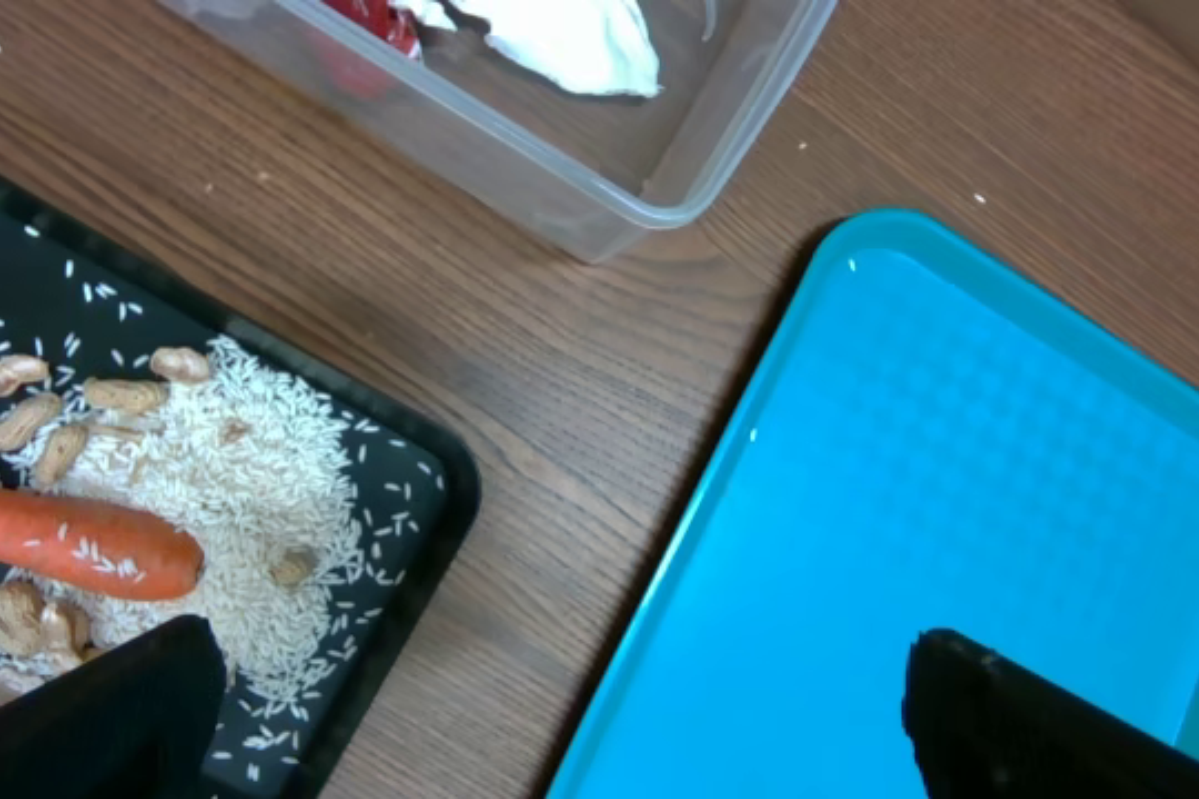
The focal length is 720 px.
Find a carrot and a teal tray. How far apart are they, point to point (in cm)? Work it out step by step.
Carrot: pixel (43, 533), depth ≈ 25.0 cm
Teal tray: pixel (975, 478), depth ≈ 35.0 cm
Gap across the image ≈ 38.3 cm
Depth gap = 35.0 - 25.0 = 10.0 cm
Straight-line distance = sqrt(gap across the image^2 + depth gap^2) = sqrt(38.3^2 + 10.0^2) = 39.6 cm
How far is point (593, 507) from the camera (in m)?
0.313
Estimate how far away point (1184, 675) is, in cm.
36.4
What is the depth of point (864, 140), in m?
0.354
